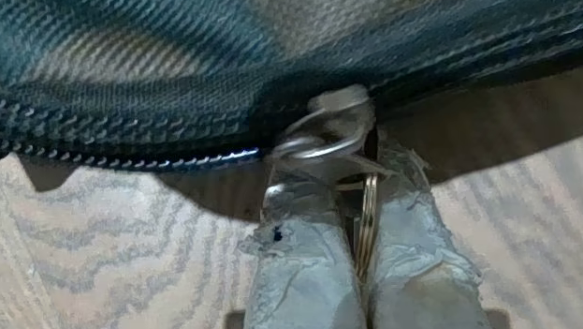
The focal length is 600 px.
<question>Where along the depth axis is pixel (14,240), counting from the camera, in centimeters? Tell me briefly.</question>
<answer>The depth of pixel (14,240) is 24.9 cm.</answer>
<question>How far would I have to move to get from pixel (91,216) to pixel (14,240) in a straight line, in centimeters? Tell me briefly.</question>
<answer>A straight line from pixel (91,216) to pixel (14,240) would be 3.5 cm long.</answer>
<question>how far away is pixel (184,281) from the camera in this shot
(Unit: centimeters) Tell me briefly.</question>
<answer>The range from the camera to pixel (184,281) is 24.4 cm.</answer>
